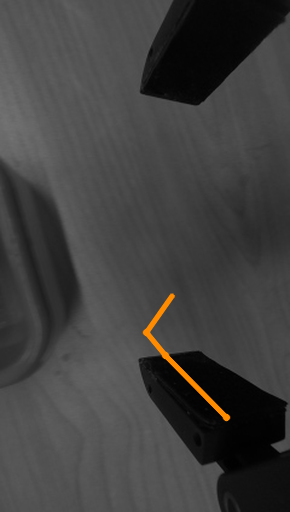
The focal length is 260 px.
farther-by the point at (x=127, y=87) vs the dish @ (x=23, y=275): 38 mm
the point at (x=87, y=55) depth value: 129 mm
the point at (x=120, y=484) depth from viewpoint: 135 mm
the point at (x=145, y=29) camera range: 132 mm
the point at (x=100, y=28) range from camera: 130 mm
